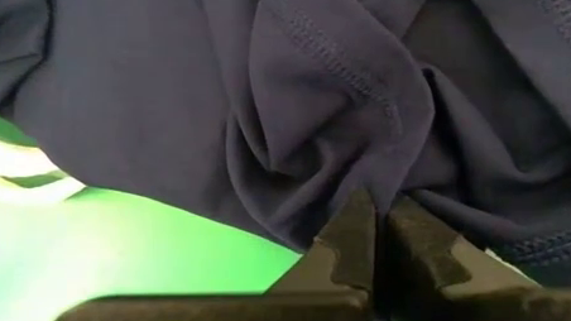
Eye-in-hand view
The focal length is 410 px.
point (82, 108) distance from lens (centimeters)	14.7
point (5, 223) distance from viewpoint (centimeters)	18.3
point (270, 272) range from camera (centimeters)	15.2
